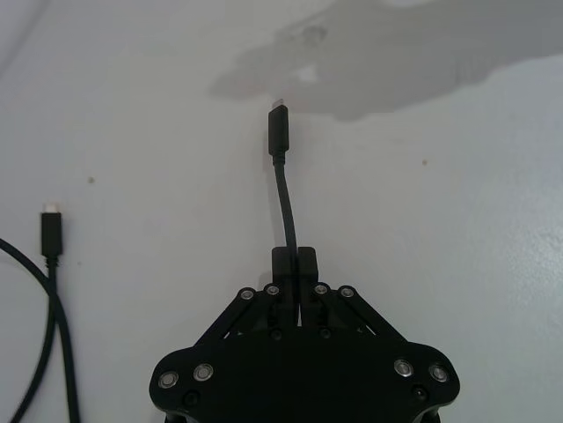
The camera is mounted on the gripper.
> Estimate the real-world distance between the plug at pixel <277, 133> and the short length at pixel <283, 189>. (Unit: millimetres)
30 millimetres.
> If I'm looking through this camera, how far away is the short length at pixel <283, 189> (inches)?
6.9 inches.
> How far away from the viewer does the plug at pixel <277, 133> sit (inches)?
7.1 inches.
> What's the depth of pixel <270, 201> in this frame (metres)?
0.184 metres.
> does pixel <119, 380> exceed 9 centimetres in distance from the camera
Yep.
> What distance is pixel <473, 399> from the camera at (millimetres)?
136 millimetres.
